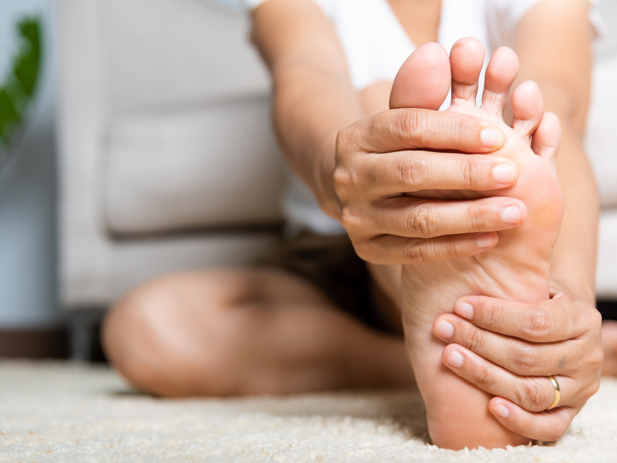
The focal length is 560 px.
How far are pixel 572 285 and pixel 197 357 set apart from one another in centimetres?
45

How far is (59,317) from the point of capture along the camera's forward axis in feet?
5.24

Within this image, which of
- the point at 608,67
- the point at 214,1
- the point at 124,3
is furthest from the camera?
the point at 214,1

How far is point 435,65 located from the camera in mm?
318

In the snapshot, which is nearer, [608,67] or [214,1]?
[608,67]

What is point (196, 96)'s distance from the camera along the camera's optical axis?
4.74 ft

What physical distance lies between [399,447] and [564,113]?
306mm

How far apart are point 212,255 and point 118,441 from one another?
728 mm

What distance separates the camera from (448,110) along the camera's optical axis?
1.10 ft

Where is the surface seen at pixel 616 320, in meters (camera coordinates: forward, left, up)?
(1.12, -0.61, -0.18)

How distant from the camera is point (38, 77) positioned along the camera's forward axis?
1474 mm

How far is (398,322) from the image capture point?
2.42ft

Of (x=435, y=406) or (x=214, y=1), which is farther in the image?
(x=214, y=1)

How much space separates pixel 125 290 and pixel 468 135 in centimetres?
96

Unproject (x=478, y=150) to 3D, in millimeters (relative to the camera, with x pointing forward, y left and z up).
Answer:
(316, -96, 46)

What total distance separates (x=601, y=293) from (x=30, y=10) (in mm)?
1768

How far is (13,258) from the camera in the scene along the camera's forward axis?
163cm

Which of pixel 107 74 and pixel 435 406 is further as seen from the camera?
pixel 107 74

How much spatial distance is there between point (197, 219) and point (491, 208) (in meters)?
0.85

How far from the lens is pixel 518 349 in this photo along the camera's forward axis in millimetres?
343

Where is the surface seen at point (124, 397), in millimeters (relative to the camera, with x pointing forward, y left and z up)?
(718, 239, -216)

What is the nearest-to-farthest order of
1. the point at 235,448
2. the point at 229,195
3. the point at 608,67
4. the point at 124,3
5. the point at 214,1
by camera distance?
the point at 235,448, the point at 608,67, the point at 229,195, the point at 124,3, the point at 214,1

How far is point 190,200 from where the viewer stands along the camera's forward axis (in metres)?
1.10
